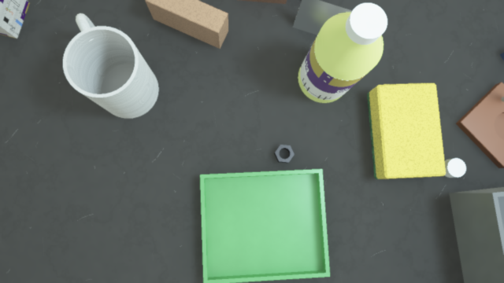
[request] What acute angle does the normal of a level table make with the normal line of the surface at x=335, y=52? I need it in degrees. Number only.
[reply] 61
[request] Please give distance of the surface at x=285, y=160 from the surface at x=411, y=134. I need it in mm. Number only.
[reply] 140
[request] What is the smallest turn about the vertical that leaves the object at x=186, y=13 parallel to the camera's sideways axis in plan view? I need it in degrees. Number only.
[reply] 24
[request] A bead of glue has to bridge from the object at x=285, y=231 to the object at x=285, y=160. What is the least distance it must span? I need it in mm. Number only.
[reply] 10
